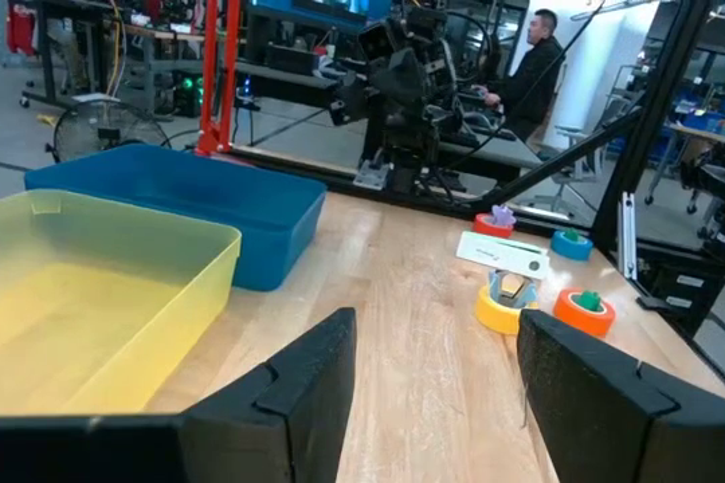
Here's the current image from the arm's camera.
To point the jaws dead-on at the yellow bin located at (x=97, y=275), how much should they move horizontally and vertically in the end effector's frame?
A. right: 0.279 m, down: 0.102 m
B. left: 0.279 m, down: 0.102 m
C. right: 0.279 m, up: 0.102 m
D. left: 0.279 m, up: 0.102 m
B
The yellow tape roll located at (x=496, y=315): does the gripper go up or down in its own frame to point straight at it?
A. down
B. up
A
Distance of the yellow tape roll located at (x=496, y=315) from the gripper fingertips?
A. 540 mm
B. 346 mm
B
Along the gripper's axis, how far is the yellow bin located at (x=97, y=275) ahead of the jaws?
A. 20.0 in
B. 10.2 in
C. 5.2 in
B
